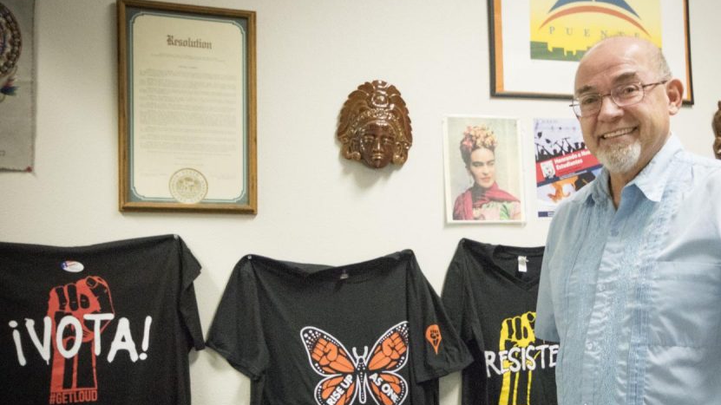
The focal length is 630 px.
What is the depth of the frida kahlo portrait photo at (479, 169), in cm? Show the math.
Edge pixels: (484, 116), (484, 224)
True span ≈ 38.8 cm
Span in the image = 224 - 116 = 108 px
Depth = focal length · true span / span in the image = 630 · 38.8 / 108 = 226.3 cm
